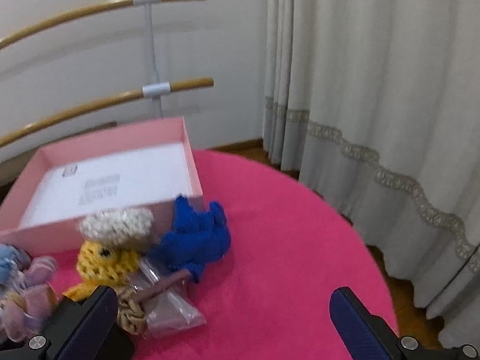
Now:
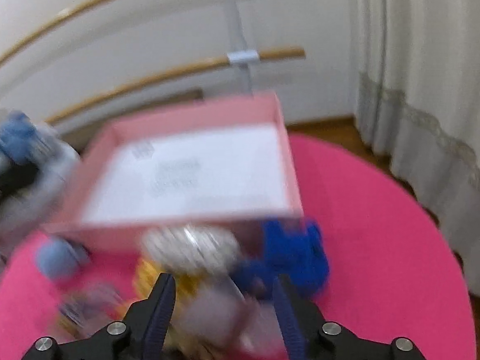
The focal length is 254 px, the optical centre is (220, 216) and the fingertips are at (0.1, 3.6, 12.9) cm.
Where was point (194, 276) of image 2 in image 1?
[121, 244]
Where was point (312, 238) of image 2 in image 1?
[214, 212]
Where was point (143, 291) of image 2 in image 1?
[81, 268]
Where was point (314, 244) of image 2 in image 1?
[215, 216]
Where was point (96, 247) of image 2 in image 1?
[36, 248]
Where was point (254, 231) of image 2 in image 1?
[166, 209]
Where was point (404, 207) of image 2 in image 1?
[296, 193]
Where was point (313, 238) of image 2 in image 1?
[215, 212]
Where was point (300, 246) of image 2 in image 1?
[203, 218]
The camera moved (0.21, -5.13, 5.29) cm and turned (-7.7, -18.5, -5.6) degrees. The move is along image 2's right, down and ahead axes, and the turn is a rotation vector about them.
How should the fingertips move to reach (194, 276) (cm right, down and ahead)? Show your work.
In image 1: (121, 244)
Lens distortion: small
Without the rotation = (121, 244) rotated by (7.7, 18.5, 5.6) degrees = (207, 204)
Disparity in y = 204 - 276 = -72 px
Pixels from centre = 204 - 216 = -12 px
Depth = (focal length * move down - pixels from centre * move ahead) / disparity = (254 * (-5.13) - (-12) * 5.29) / (-72) = (-1303.02 - (-63.48)) / (-72) = -1239.54 / (-72) = 17.2 cm
Right of the camera = (x - centre x) * depth / focal length = (194 - 220) * 17.2 / 254 = -1.8 cm
Down from the camera = (y - centre y) * depth / focal length = (276 - 216) * 17.2 / 254 = 4.1 cm
Offset = (right, down, depth) - fingertips = (-1.8, 4.1, 17.2) - (0.1, 3.6, 12.9) = (-1.9, 0.5, 4.3) cm
If I closed now, would that point be between the fingertips? no
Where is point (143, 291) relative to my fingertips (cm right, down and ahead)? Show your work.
In image 1: (81, 268)
Lens distortion: significant, but it mostly cancels in the depth
Without the rotation = (81, 268) rotated by (7.7, 18.5, 5.6) degrees = (173, 221)
Disparity in y = 221 - 291 = -70 px
Pixels from centre = 221 - 216 = 5 px
Depth = (focal length * move down - pixels from centre * move ahead) / disparity = (254 * (-5.13) - 5 * 5.29) / (-70) = (-1303.02 - 26.45) / (-70) = -1329.47 / (-70) = 19.0 cm
Right of the camera: about -6.2 cm
Down from the camera: about 6.0 cm
Offset = (right, down, depth) - fingertips = (-6.2, 6.0, 19.0) - (0.1, 3.6, 12.9) = (-6.3, 2.4, 6.1) cm
If I closed now, would that point be between the fingertips? no
